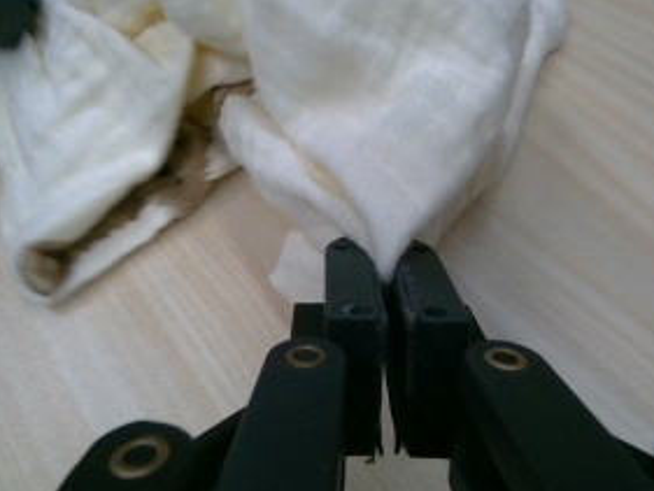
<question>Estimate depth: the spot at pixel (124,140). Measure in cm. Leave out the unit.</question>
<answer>13.5</answer>
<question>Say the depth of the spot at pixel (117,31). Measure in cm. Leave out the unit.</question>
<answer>14.2</answer>
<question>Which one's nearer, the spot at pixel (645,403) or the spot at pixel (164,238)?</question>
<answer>spot at pixel (645,403)</answer>
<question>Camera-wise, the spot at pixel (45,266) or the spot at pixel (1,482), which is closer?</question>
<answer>spot at pixel (1,482)</answer>
